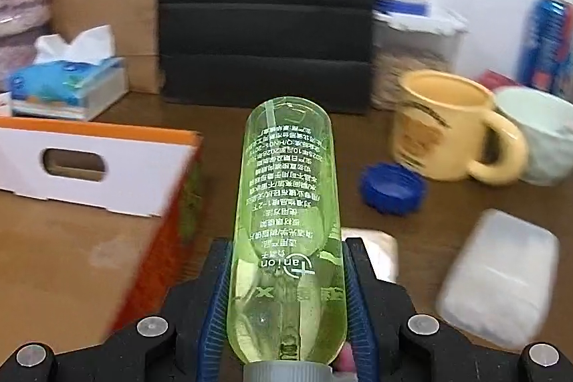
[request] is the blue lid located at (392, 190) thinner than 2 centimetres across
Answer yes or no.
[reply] no
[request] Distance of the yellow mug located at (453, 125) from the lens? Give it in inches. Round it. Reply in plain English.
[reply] The range from the camera to the yellow mug located at (453, 125) is 13 inches.
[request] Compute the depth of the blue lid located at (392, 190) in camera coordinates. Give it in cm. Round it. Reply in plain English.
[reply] The camera is separated from the blue lid located at (392, 190) by 32 centimetres.
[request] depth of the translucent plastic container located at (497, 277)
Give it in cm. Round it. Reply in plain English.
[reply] In camera coordinates, the translucent plastic container located at (497, 277) has a depth of 21 centimetres.
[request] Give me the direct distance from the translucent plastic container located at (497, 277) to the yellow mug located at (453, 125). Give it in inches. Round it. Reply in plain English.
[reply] The segment joining the translucent plastic container located at (497, 277) and the yellow mug located at (453, 125) has a length of 6 inches.
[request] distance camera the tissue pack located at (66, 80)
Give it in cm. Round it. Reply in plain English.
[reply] The tissue pack located at (66, 80) appears at a camera distance of 43 centimetres.
